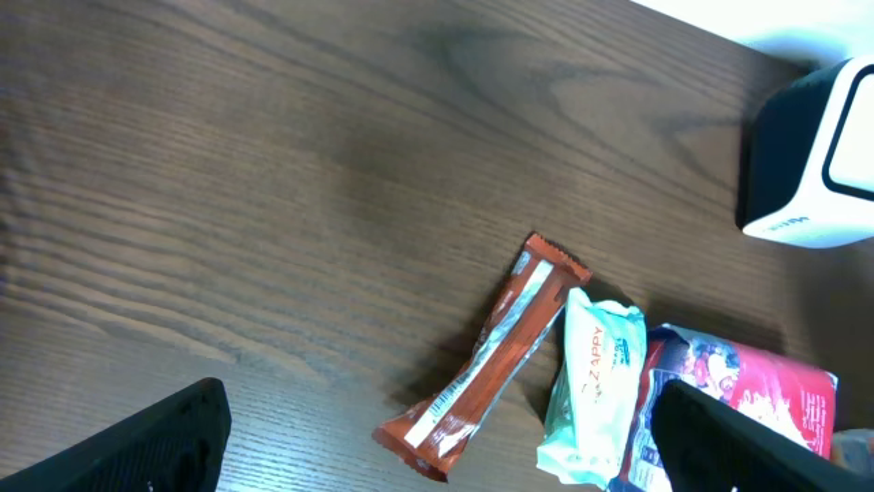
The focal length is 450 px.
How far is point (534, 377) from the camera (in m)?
0.309
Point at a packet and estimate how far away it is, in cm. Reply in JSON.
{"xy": [426, 436], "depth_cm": 25.4}
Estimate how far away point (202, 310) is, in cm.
27.5
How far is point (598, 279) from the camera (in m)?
0.328
